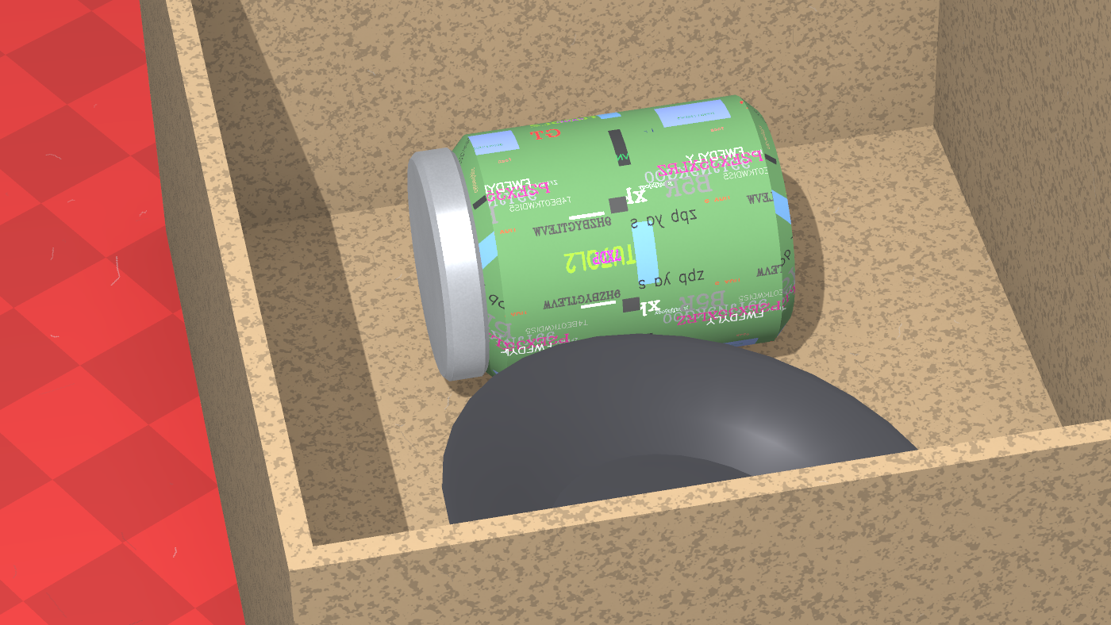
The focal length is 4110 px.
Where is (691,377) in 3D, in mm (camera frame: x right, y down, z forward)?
(46, 22, 1401)

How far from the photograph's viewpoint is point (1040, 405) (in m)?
1.443

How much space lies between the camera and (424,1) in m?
1.471

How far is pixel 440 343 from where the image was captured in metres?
1.434

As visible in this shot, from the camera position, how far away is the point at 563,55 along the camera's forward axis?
4.924 ft

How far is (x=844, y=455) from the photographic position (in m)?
1.392

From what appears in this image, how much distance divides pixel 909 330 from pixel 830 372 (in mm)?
36

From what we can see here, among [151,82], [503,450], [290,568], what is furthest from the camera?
[151,82]

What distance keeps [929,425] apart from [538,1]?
0.686 ft

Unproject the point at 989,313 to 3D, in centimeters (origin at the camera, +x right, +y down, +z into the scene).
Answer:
(15.6, 0.0, 148.0)

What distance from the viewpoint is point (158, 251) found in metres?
1.520

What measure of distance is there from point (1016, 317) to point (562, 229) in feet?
0.598

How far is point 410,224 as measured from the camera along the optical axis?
147.2cm

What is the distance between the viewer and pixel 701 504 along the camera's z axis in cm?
110.3

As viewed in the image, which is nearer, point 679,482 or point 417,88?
point 679,482

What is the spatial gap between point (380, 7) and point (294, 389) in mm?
140

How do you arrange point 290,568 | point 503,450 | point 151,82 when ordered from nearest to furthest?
point 290,568, point 503,450, point 151,82

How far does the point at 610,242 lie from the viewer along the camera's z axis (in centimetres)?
140.3

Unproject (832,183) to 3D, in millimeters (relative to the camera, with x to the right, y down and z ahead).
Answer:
(104, -48, 1535)

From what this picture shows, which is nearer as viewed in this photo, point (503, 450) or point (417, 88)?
point (503, 450)

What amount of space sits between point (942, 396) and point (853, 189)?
116 millimetres

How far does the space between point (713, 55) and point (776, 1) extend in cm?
3.2
